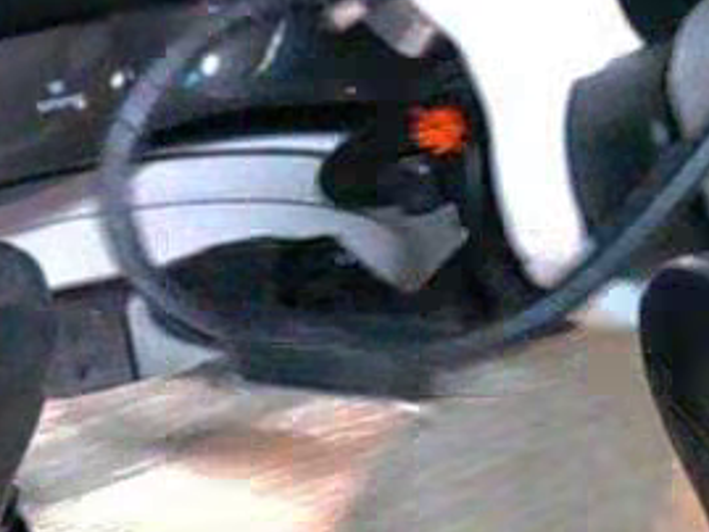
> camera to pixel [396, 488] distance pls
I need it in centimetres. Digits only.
21.9
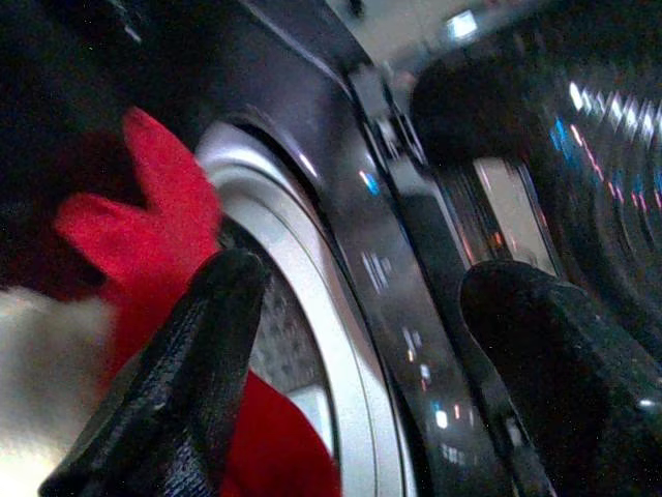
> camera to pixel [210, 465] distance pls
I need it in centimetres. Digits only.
6.6
